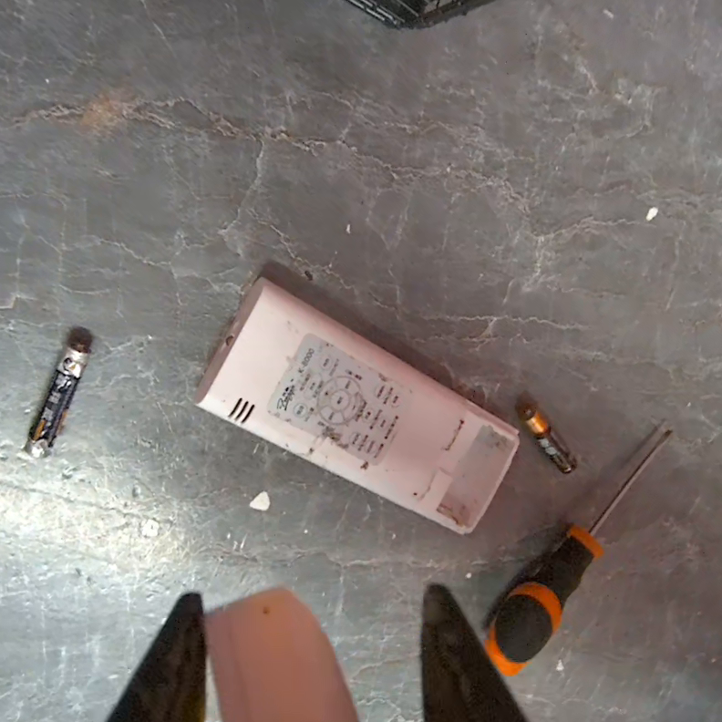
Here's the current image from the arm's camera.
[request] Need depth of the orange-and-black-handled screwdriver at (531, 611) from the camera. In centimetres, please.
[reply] Roughly 31.4 cm from the viewpoint.
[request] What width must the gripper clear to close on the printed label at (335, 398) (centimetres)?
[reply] Best guess: 3.3 cm.
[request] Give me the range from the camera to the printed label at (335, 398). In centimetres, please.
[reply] Its depth is about 26.1 cm.
